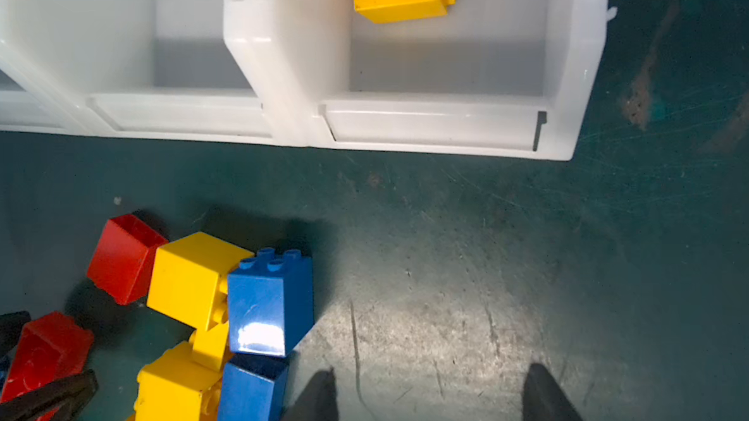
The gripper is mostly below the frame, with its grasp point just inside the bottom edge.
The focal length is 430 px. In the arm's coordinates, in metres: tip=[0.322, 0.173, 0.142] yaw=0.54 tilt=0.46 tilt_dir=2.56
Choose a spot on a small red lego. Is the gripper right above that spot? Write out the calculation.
Small red lego: pixel (47, 357)
Spot straight below the gripper: (468, 242)
Error right in the image ~ -0.255 m
Error up in the image ~ -0.075 m
Image right, in the arm's axes = (cos(yaw), sin(yaw)) = (cos(0.54), sin(0.54)) = (0.858, 0.514)
Image up, in the arm's axes = (-sin(yaw), cos(yaw)) = (-0.514, 0.858)
Move = error right * image right + error up * image up = -0.255 * (0.858, 0.514) + (-0.075) * (-0.514, 0.858) = (-0.180, -0.195) m
Goal = tip + move = (0.322, 0.173) + (-0.180, -0.195) = (0.142, -0.022) m
Distance to move = sqrt((-0.180)**2 + (-0.195)**2) = 0.265 m
Lined up (within 0.02 m)? 0.265 >= 0.02, so no
